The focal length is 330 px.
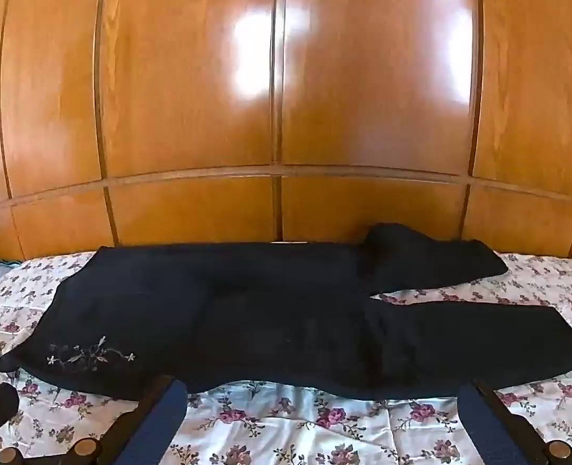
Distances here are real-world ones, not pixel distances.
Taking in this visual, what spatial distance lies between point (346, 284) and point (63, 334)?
0.43m

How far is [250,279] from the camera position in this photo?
0.48 metres

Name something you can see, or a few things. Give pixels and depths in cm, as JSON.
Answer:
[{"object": "pants", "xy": [282, 315], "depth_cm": 39.9}, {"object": "wardrobe", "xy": [282, 72], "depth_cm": 54.3}]

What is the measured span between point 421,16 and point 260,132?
0.38 metres

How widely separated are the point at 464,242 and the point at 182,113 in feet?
1.98

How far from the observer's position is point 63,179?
2.111 feet

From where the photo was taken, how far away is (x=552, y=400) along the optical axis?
0.759 ft

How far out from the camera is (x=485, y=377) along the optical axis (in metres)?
0.28

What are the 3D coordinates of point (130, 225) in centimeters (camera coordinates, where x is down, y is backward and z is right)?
(-2.5, -68.0, -35.2)

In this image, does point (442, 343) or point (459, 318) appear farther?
point (459, 318)

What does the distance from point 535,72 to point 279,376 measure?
29.04 inches

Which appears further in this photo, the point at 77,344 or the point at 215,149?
the point at 215,149

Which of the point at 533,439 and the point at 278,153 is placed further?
the point at 278,153

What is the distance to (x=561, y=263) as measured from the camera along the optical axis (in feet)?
1.77

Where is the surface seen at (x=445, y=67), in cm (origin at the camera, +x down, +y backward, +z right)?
(-32.6, -50.6, 28.5)

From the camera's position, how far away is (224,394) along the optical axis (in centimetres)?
30.3

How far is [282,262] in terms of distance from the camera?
0.51 metres

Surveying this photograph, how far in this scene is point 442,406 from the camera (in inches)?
10.23
